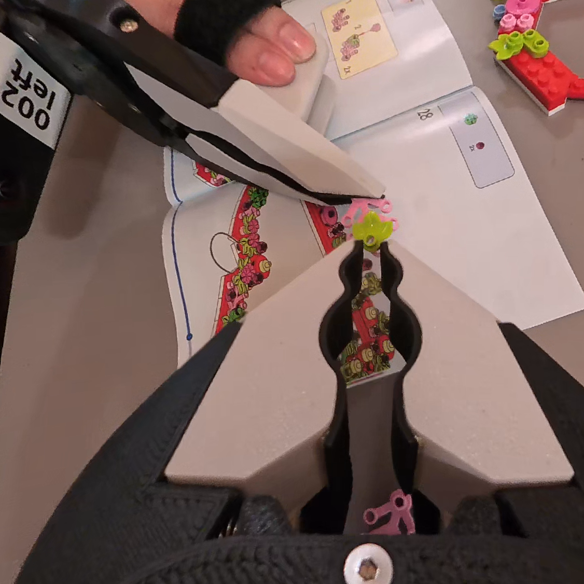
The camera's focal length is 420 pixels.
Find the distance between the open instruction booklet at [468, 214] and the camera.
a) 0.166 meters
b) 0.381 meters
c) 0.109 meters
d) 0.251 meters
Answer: a) 0.166 meters
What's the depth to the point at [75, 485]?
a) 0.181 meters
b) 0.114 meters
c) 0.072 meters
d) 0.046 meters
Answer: c) 0.072 meters
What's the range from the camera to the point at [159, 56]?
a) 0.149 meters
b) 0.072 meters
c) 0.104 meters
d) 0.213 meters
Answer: a) 0.149 meters
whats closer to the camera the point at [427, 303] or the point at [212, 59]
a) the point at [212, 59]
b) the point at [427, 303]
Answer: b) the point at [427, 303]
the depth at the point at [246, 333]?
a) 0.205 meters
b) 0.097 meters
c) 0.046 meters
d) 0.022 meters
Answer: b) 0.097 meters
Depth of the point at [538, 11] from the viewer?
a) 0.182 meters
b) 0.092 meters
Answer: a) 0.182 meters
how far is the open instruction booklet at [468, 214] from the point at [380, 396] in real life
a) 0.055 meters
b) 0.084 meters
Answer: b) 0.084 meters
